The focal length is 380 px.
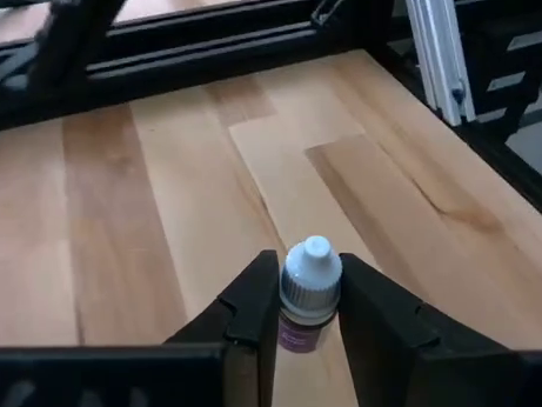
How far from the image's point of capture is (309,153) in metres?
0.223

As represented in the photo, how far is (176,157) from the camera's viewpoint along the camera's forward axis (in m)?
0.223

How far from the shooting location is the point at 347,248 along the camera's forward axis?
0.180m

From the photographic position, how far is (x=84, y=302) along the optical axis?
0.542 feet

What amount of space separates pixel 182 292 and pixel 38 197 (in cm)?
10.2

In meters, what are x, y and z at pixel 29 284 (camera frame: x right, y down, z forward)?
(-0.108, 0.036, 0.172)

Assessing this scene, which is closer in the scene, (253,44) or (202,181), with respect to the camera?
(202,181)

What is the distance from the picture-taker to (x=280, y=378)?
0.472 feet

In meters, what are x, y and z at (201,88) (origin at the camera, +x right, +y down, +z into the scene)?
(-0.048, -0.079, 0.266)

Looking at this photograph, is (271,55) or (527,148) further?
(527,148)

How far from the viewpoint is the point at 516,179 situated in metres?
0.205

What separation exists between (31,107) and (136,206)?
0.351ft

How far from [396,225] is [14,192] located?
20.2cm

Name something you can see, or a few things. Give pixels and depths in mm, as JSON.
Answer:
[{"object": "purple-bodied food coloring bottle", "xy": [309, 300], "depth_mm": 96}]

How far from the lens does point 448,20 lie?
0.230m

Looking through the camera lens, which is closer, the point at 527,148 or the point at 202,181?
the point at 202,181

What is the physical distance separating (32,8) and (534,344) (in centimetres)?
44.1

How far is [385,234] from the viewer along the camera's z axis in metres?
0.184
